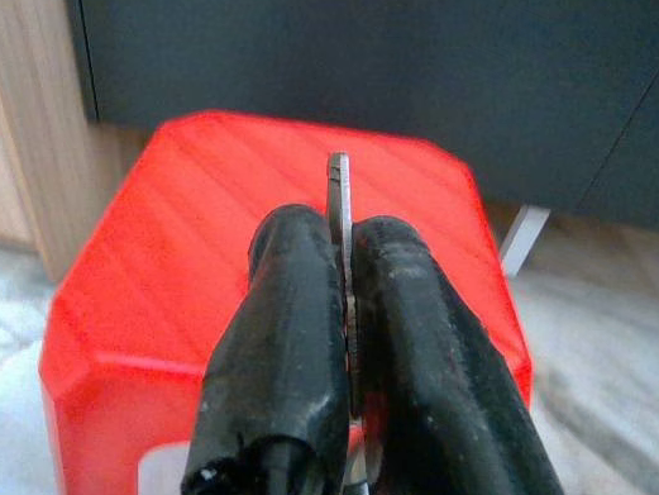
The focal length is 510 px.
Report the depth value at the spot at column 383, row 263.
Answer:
Approximately 7.5 centimetres.
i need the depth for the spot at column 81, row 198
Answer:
It's 82.8 centimetres away.
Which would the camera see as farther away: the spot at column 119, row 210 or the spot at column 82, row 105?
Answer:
It would be the spot at column 82, row 105.
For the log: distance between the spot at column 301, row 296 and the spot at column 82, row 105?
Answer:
They're about 83.0 centimetres apart.
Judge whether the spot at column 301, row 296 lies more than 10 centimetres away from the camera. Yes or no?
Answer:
No.
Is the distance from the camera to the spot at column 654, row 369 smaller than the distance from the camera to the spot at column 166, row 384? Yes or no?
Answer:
No.
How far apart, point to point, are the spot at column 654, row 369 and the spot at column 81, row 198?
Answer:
The distance is about 100.6 centimetres.
